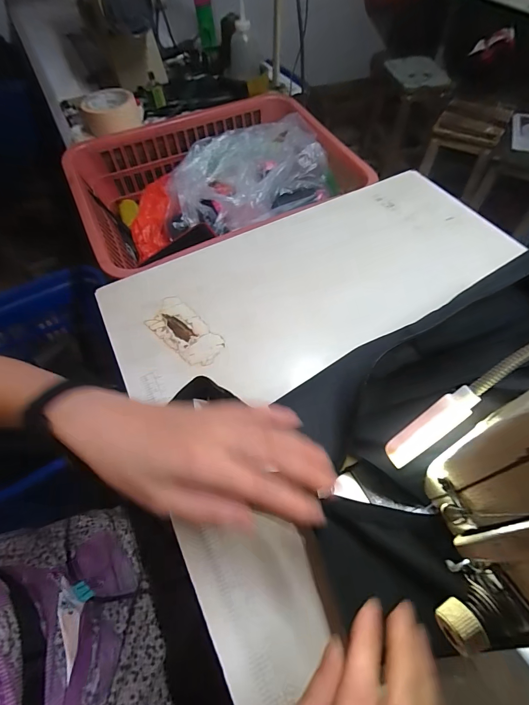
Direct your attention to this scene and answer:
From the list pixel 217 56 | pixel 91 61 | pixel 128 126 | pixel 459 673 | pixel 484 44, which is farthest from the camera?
pixel 484 44

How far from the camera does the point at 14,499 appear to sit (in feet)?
1.591

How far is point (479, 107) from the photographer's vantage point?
1.276 metres

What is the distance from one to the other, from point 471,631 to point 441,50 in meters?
2.034

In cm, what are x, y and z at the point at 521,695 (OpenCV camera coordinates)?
(17.9, 23.8, 24.4)

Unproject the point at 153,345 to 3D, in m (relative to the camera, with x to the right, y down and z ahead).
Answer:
(-0.130, -0.009, 0.413)

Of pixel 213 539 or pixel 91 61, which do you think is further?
pixel 91 61

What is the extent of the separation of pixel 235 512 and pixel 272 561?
0.096 metres

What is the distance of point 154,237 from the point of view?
2.133ft

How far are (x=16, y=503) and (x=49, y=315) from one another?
0.450m

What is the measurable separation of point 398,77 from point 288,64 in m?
1.162

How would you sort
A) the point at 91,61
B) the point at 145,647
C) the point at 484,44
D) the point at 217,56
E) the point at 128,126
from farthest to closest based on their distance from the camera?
the point at 484,44 > the point at 91,61 > the point at 217,56 > the point at 128,126 > the point at 145,647

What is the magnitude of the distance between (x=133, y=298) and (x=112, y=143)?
0.407 m

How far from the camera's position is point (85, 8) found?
0.699m

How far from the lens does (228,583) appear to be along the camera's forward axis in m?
0.282

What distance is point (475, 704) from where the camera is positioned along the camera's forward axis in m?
0.242

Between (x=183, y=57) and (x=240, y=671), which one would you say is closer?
(x=240, y=671)

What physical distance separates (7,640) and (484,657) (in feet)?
1.243

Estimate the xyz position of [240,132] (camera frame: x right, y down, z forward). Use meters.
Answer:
(-0.045, -0.417, 0.663)

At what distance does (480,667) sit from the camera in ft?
0.829

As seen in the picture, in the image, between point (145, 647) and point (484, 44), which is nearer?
point (145, 647)

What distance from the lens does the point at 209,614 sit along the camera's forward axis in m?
0.274

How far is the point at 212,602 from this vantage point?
0.911 feet
